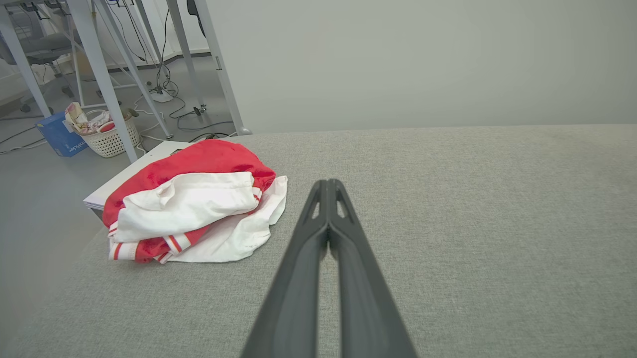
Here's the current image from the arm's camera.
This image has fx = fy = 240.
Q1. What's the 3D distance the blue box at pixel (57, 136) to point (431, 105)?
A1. Approx. 1684 millimeters

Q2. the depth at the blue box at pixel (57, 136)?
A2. Approx. 1154 millimeters

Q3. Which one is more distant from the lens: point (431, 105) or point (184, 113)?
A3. Point (184, 113)

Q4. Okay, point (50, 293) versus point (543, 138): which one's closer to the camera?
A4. Point (50, 293)

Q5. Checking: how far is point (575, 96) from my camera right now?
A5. Approx. 561 millimeters

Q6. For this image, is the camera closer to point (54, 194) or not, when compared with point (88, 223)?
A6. No

